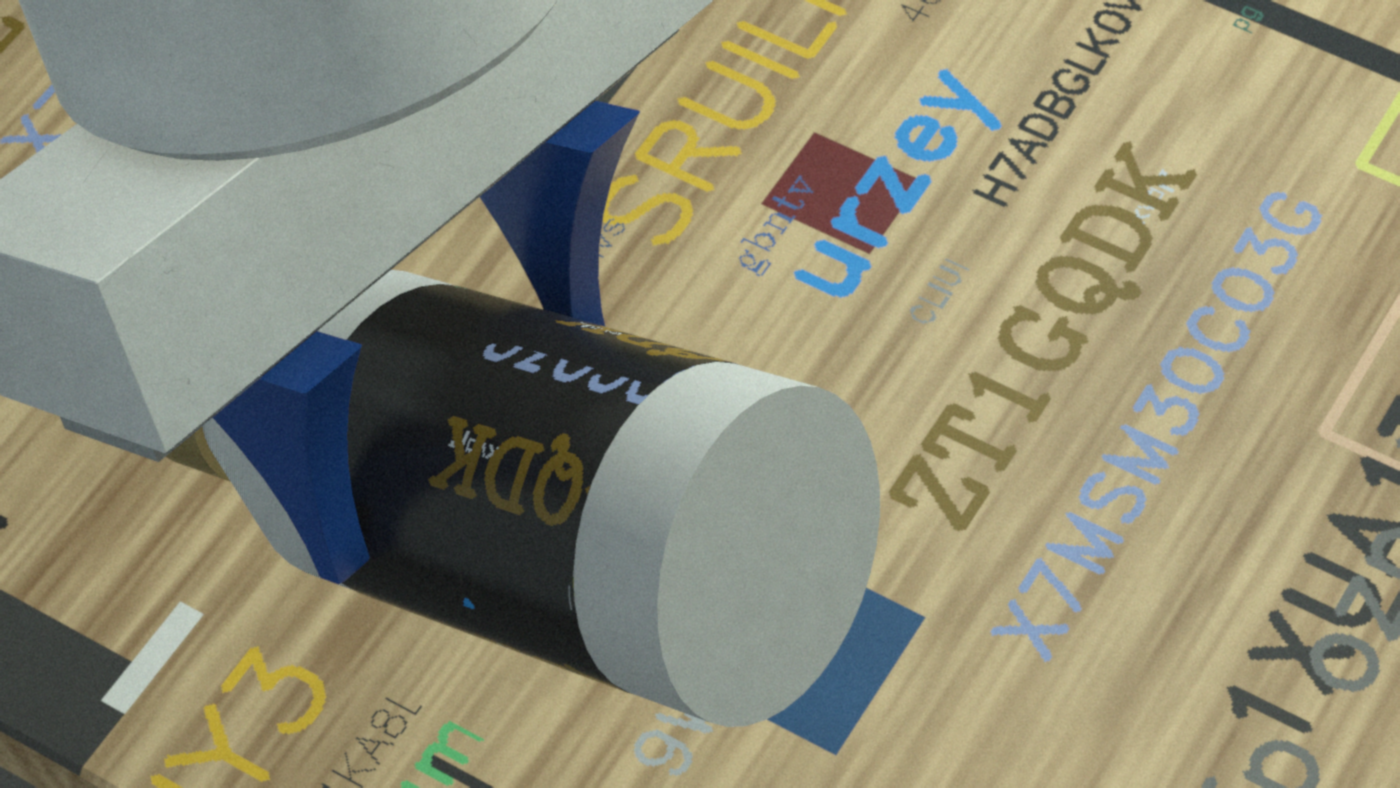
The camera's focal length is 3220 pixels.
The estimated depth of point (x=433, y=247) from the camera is 0.940 meters.
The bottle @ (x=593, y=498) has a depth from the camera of 0.432 meters.
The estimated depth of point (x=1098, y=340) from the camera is 0.916 meters.
